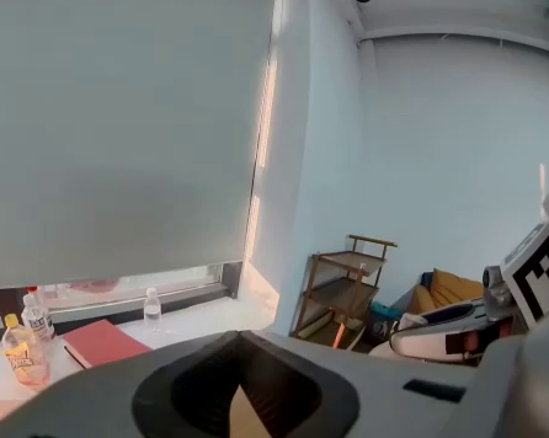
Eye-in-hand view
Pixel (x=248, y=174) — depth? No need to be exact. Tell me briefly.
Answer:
Around 32in.
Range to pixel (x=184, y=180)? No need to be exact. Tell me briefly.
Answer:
Roughly 22in.
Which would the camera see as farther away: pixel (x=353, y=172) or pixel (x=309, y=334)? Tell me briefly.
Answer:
Pixel (x=353, y=172) is further.
